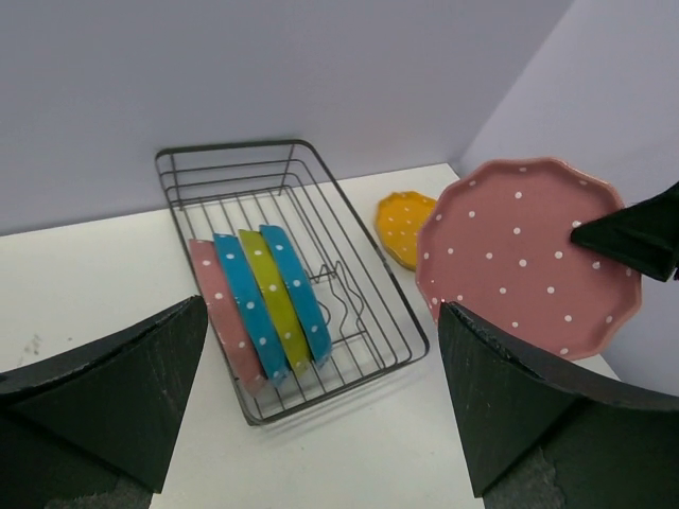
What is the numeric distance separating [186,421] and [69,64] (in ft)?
1.361

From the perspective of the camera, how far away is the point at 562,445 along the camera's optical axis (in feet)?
0.220

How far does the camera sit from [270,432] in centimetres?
52.1

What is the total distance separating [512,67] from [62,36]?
74.6cm

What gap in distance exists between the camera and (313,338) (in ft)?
1.481

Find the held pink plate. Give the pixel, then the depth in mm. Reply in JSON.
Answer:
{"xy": [527, 253], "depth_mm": 386}

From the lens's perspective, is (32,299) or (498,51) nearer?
(32,299)

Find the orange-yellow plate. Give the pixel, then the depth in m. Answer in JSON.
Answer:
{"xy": [403, 224], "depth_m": 0.808}

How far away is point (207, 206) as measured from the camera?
26.77 inches

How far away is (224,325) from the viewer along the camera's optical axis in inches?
15.66

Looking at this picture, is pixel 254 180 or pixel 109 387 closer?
pixel 109 387

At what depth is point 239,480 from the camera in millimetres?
480

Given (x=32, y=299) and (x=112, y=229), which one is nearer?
(x=32, y=299)

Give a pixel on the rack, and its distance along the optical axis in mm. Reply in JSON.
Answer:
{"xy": [228, 148], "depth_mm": 622}

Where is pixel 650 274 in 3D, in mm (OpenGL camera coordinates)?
(234, -13, -307)

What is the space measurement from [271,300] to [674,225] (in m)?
0.344

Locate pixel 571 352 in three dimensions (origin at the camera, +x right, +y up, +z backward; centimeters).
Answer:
(20.8, -8.5, -36.7)

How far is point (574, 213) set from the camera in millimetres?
359

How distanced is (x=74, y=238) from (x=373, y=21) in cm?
51.4

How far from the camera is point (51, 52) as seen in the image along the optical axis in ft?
1.333
